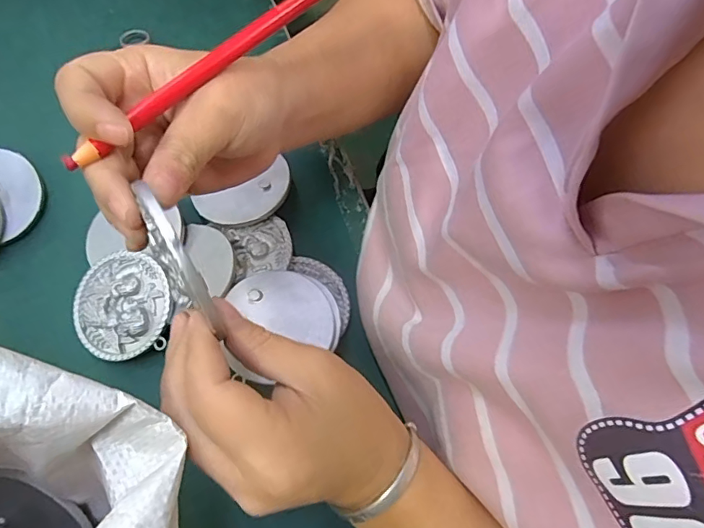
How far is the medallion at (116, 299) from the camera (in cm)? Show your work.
Edge pixels: (123, 250), (123, 362)
Actual size ≈ 7.6 cm
Apparent size = 362 - 250 = 112 px
Focal length ≈ 480 px
Depth = focal length * actual size / apparent size = 480 * 7.6 / 112 = 32.6 cm
